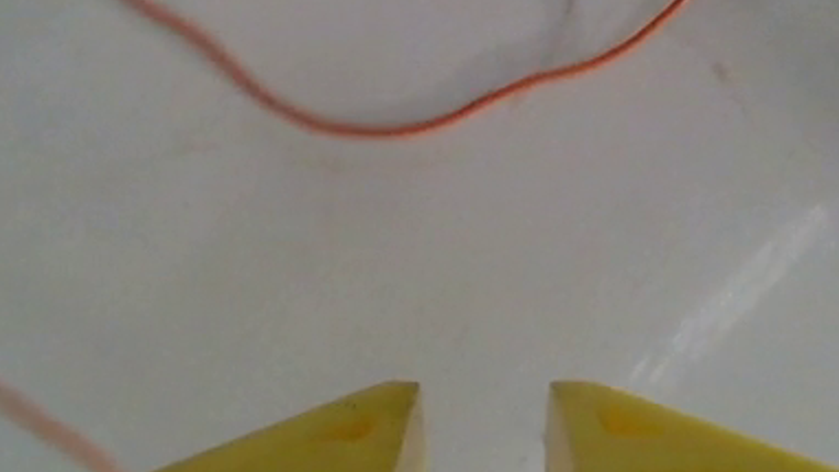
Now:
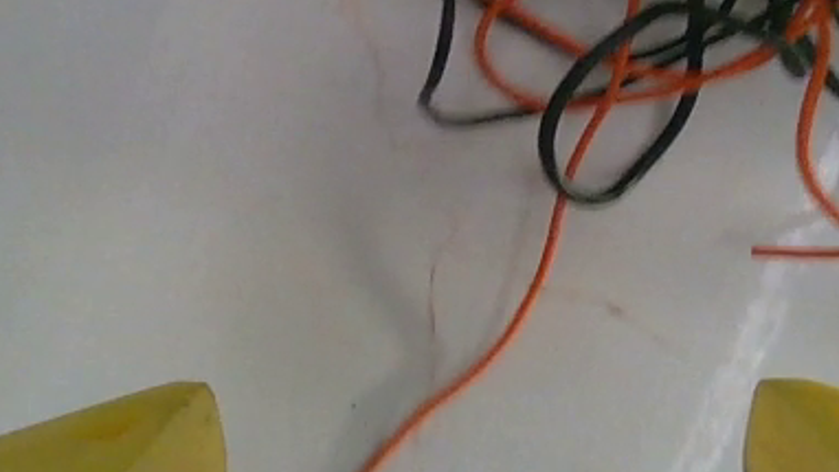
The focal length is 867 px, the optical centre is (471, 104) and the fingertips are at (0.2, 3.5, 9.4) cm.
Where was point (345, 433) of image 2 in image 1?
[465, 71]
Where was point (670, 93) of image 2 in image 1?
out of view
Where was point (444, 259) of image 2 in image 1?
out of view
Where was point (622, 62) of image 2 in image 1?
out of view
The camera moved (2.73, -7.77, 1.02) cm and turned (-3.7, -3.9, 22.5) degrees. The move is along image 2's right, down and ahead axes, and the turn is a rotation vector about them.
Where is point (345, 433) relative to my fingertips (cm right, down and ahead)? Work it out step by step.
Match in image 1: (465, 71)
Lens distortion: small
Corrected for the turn = (465, 71) rotated by (3.7, 3.9, -22.5) degrees = (500, 9)
Parallax in y = 9 − 433 = -424 px
Pixels from centre = 9 − 104 = -95 px
Depth = (focal length × move down − pixels from centre × move ahead) ÷ parallax = (867 × (-7.77) − (-95) × 1.02) ÷ (-424) = (-6736.59 − (-96.9)) ÷ (-424) = -6639.69 ÷ (-424) = 15.7 cm
Right of the camera = (x − centre x) × depth ÷ focal length = (345 − 471) × 15.7 ÷ 867 = -2.3 cm
Down from the camera = (y − centre y) × depth ÷ focal length = (433 − 104) × 15.7 ÷ 867 = 6.0 cm
Offset = (right, down, depth) − fingertips = (-2.3, 6.0, 15.7) − (0.2, 3.5, 9.4) = (-2.5, 2.5, 6.3) cm
Between the fingers? no
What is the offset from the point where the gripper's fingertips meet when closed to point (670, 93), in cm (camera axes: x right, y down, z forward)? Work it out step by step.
Match in image 1: out of view, so can't triangulate
Estimated depth ≈ 15.5 cm
Right of the camera = (x − centre x) × depth ÷ focal length = (670 − 471) × 15.5 ÷ 867 = 3.6 cm
Down from the camera = (y − centre y) × depth ÷ focal length = (93 − 104) × 15.5 ÷ 867 = -0.2 cm
Offset = (right, down, depth) − fingertips = (3.6, -0.2, 15.5) − (0.2, 3.5, 9.4) = (3.4, -3.7, 6.1) cm
Between the fingers? no
